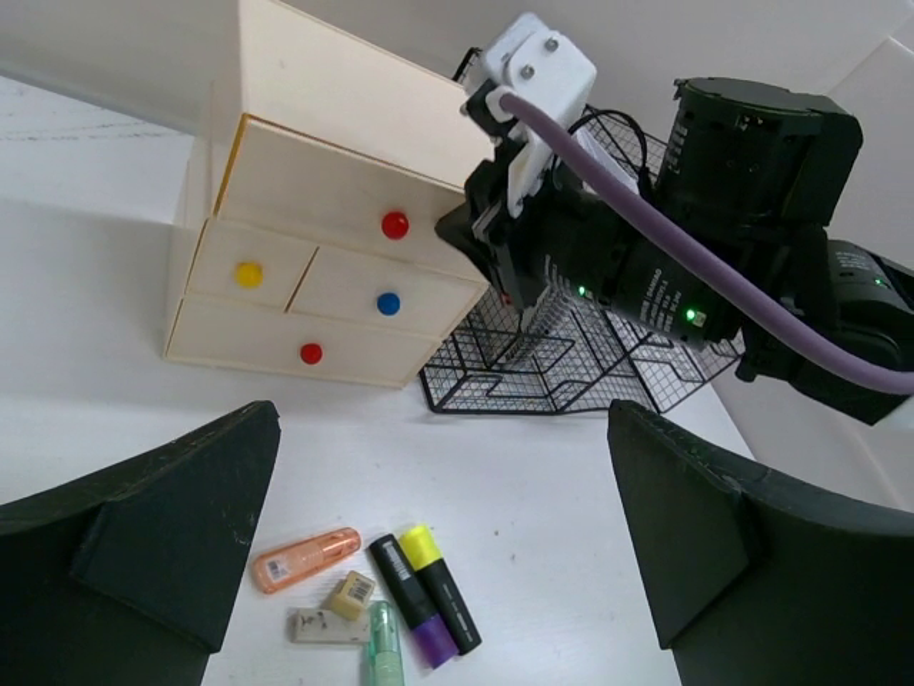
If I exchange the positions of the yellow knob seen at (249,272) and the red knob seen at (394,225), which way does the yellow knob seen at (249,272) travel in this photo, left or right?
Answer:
Right
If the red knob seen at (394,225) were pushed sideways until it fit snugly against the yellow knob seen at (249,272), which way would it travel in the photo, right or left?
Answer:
Left
